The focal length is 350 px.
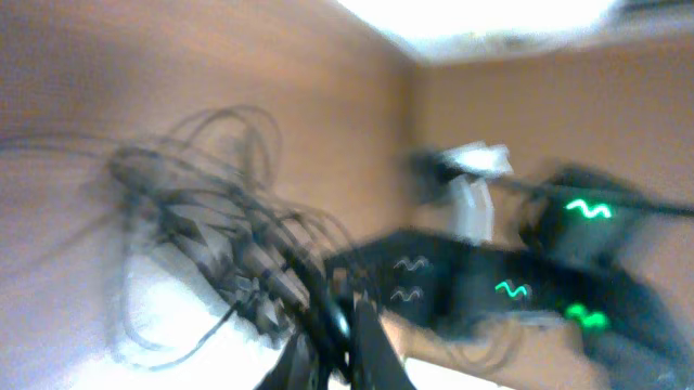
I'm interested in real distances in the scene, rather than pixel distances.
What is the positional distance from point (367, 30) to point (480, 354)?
0.840 meters

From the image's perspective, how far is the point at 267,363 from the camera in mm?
436

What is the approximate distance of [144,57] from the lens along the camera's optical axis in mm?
277

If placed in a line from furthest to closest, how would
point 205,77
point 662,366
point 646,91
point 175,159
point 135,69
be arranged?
point 646,91, point 205,77, point 175,159, point 135,69, point 662,366

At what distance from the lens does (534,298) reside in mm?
253

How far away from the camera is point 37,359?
0.742 ft

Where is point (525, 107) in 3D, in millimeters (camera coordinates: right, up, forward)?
(422, 209, 832)

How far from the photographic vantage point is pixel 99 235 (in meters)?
0.255

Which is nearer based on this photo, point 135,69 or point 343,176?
point 135,69

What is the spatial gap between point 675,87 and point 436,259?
0.813m

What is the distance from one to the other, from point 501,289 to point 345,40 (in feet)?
1.534

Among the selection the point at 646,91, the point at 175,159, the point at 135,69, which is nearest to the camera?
the point at 135,69

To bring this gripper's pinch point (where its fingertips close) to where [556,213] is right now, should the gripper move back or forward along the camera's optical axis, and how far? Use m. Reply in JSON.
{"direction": "forward", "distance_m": 0.148}

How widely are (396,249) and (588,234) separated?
0.435ft

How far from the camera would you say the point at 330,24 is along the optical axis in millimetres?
522

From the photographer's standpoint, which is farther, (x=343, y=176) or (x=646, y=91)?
(x=646, y=91)

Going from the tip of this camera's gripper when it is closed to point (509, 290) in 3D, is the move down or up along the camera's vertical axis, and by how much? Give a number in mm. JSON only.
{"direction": "down", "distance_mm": 33}

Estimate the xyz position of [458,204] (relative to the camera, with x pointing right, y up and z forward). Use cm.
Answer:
(8.1, -0.6, 25.9)

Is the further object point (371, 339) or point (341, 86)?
point (341, 86)

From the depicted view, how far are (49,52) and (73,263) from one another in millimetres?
140

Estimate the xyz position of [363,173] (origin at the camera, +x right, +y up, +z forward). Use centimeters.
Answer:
(3.0, 4.1, 66.1)

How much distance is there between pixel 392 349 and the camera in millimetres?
69

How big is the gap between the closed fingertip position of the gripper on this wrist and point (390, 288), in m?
0.154

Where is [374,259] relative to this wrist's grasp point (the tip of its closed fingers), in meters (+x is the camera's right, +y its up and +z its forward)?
(0.020, -0.011, 0.150)

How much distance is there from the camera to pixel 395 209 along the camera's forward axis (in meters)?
0.830

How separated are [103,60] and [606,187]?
0.363 m

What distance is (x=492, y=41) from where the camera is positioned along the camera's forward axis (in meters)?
0.740
